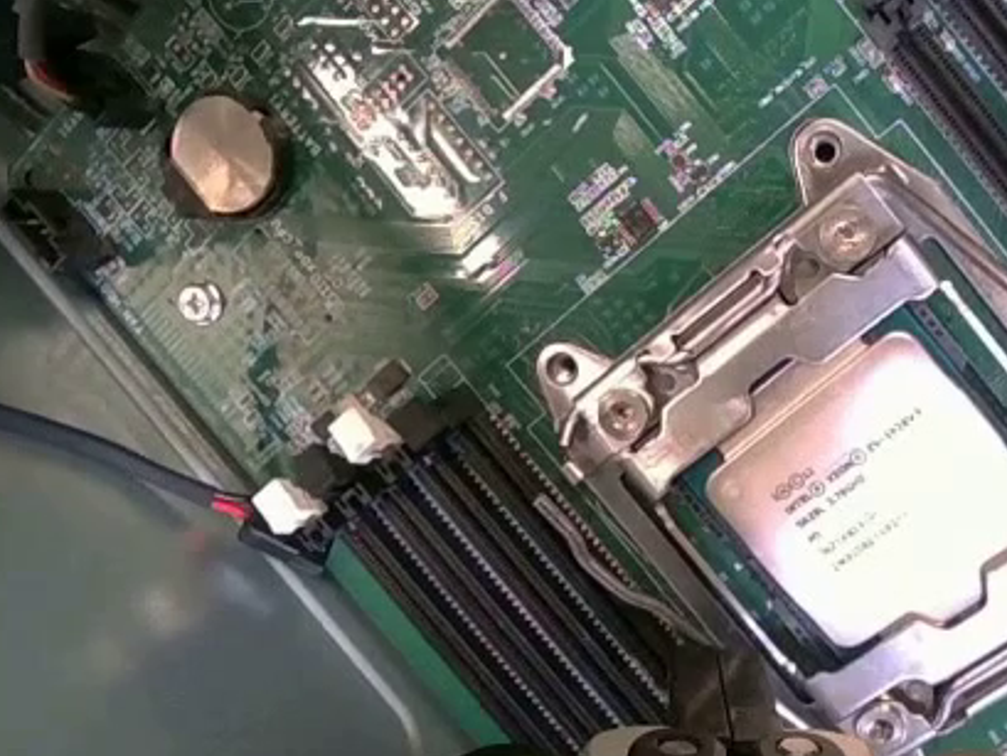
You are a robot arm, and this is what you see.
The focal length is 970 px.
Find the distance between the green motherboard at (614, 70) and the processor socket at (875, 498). About 0.080 meters.
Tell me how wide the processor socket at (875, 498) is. About 0.041 meters.
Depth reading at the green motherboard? About 0.155 meters.
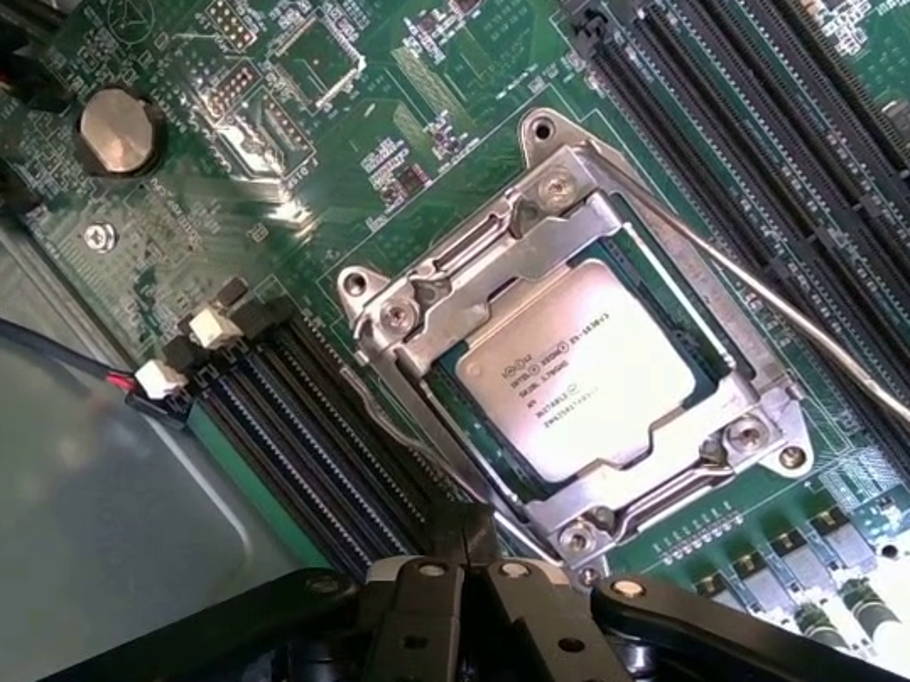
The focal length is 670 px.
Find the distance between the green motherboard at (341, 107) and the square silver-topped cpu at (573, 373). About 0.081 meters.
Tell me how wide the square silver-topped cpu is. About 0.042 meters.
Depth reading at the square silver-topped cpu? About 0.148 meters.
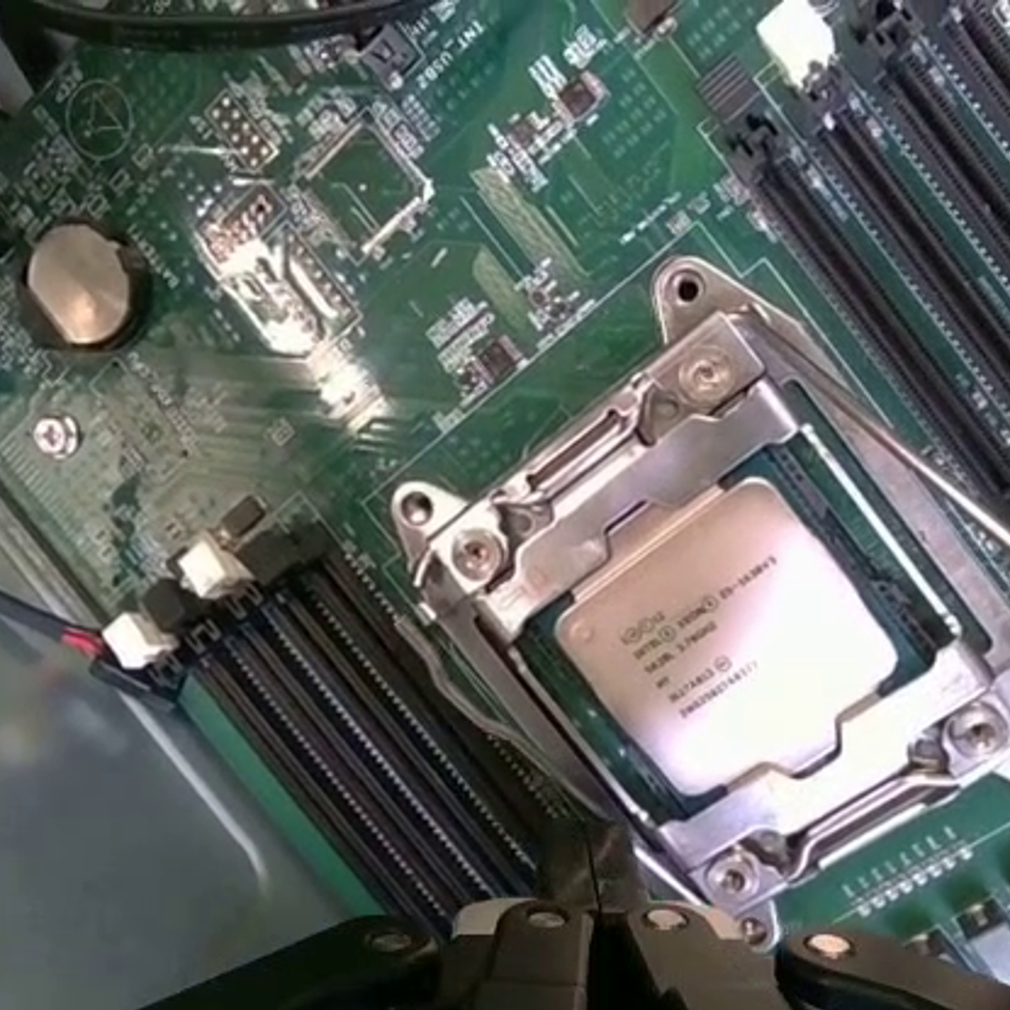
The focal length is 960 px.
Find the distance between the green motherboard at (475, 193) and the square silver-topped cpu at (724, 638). About 0.080 meters.
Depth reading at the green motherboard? About 0.150 meters.
